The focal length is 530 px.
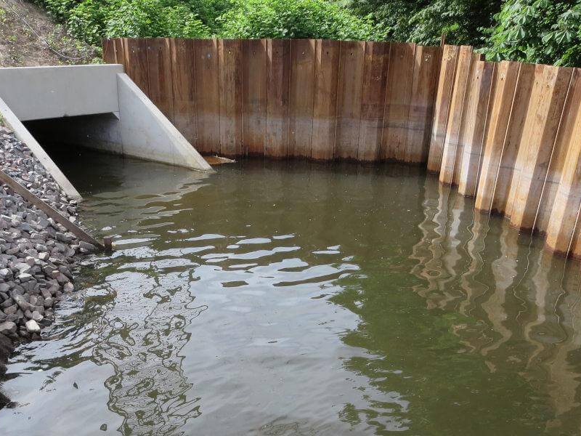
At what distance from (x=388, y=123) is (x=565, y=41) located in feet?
12.6

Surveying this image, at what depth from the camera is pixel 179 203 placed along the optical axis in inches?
350

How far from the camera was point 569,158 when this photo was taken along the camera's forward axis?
23.3 feet

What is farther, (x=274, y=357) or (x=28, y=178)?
(x=28, y=178)

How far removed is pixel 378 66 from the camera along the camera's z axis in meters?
10.9

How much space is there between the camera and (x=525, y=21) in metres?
8.55

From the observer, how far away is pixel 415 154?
1130 cm

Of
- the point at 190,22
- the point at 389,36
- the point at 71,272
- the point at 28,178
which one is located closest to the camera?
the point at 71,272

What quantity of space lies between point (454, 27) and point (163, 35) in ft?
24.0

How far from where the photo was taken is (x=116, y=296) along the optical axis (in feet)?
19.1

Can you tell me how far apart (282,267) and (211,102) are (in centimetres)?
612

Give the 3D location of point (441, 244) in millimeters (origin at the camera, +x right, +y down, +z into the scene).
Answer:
(2154, 377, 7660)

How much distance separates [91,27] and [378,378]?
40.5 ft

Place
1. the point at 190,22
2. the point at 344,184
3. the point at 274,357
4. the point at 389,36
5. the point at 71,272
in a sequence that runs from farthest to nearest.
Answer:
the point at 389,36 > the point at 190,22 > the point at 344,184 > the point at 71,272 > the point at 274,357

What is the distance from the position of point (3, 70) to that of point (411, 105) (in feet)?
25.9

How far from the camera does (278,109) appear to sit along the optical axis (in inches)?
452

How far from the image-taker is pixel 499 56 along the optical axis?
10024mm

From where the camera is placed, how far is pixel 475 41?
14.1 meters

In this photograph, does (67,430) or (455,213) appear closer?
(67,430)

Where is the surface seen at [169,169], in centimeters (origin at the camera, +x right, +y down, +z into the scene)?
(-245, -98, 1076)

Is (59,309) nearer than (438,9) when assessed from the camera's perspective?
Yes

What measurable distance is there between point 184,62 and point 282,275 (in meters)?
6.79

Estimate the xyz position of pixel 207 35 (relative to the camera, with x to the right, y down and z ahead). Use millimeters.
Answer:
(-2256, -4929, 14396)
